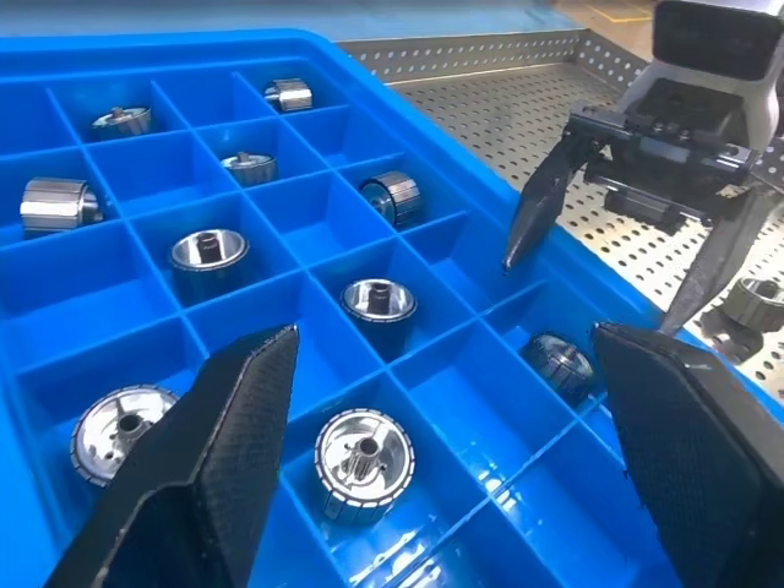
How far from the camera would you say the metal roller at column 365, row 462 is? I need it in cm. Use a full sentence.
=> The metal roller at column 365, row 462 sits 16.4 centimetres from the camera.
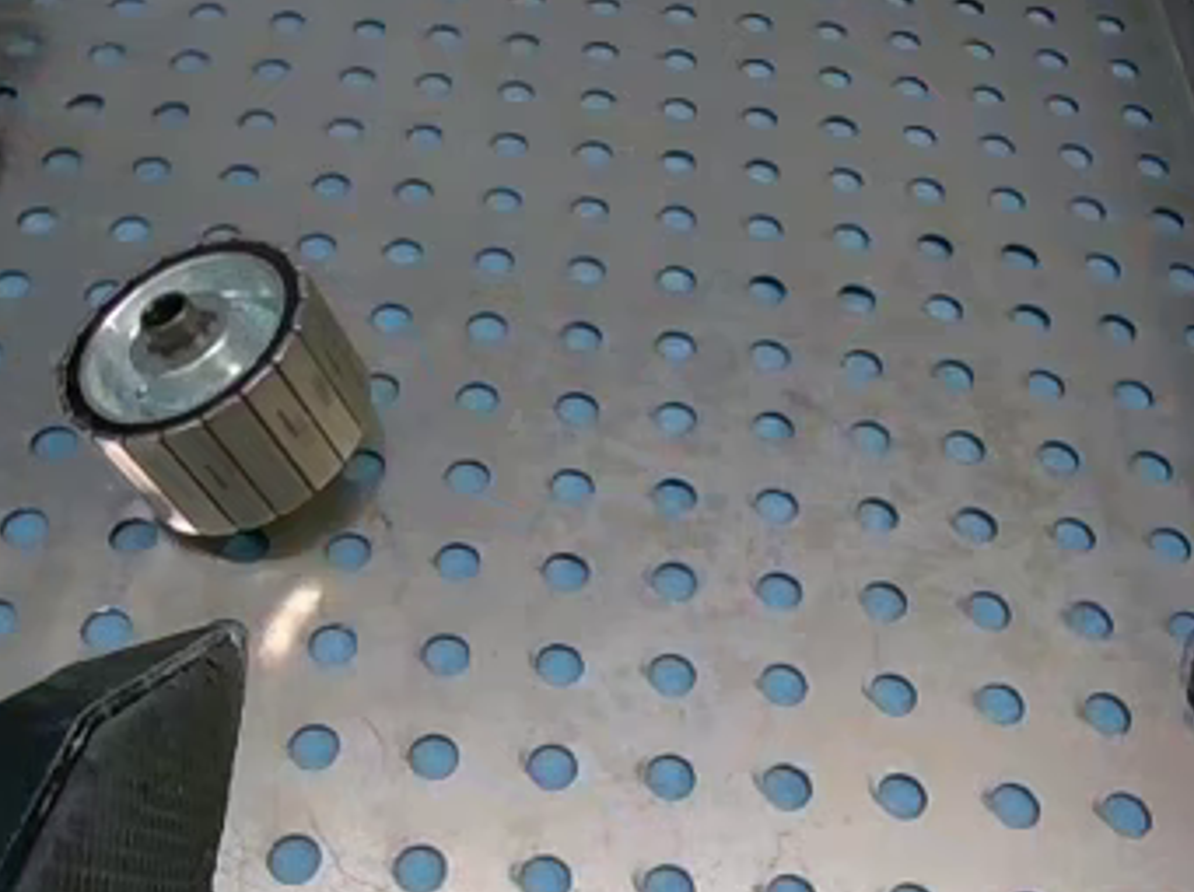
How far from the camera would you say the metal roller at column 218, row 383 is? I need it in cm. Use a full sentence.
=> The metal roller at column 218, row 383 sits 17.4 centimetres from the camera.
